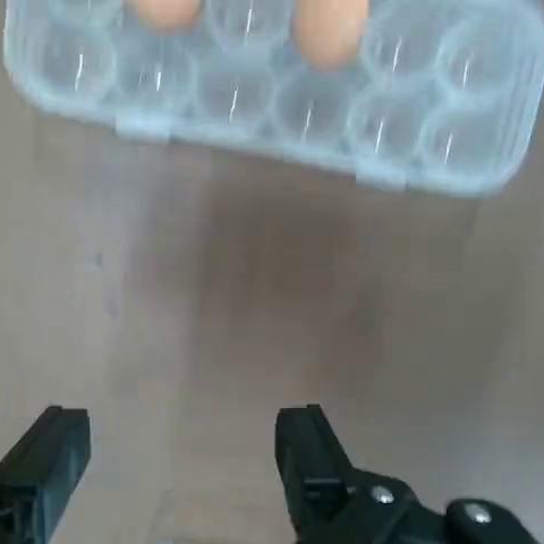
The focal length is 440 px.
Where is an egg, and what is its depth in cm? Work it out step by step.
Position in the image: (328, 28)
Edges: (294, 34), (362, 34)
Size in the image = 362 − 294 = 68 px
Real size ≈ 3.7 cm
Depth = focal length × real size ÷ size in the image = 440 × 3.7 ÷ 68 = 23.9 cm
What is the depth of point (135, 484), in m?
0.318
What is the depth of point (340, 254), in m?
0.301
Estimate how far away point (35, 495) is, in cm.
9.0
